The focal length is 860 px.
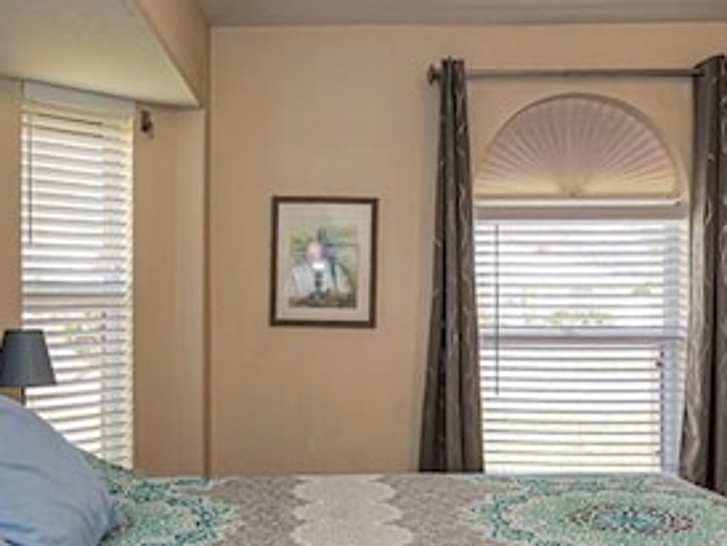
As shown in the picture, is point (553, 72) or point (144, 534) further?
point (553, 72)

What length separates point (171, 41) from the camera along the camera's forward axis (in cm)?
292

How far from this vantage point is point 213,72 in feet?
12.8

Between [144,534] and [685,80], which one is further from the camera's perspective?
[685,80]

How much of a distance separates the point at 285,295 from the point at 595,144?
1.56 m

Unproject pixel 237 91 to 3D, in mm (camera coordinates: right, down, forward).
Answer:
(-575, -800, 3901)

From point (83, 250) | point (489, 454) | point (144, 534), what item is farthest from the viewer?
point (489, 454)

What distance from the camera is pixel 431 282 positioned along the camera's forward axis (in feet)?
12.5

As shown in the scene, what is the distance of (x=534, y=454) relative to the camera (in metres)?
3.96

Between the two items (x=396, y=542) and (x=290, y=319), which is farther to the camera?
(x=290, y=319)

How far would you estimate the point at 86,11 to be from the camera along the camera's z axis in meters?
2.39

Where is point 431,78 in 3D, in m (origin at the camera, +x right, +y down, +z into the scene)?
(0.28, -0.83, 3.87)

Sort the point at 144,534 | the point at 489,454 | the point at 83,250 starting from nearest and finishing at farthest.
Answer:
1. the point at 144,534
2. the point at 83,250
3. the point at 489,454

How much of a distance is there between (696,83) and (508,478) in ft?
6.97

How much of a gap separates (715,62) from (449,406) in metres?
1.82

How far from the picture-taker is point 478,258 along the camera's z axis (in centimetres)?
400

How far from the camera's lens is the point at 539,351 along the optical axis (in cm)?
399

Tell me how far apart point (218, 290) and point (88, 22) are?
1.58 metres

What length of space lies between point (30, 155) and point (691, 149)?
9.03 feet

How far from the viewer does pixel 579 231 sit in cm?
402

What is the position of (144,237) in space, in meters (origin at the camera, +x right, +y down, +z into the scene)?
(-0.92, -0.14, 3.56)

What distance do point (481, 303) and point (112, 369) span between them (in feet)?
5.51

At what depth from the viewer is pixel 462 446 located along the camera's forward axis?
3613 millimetres
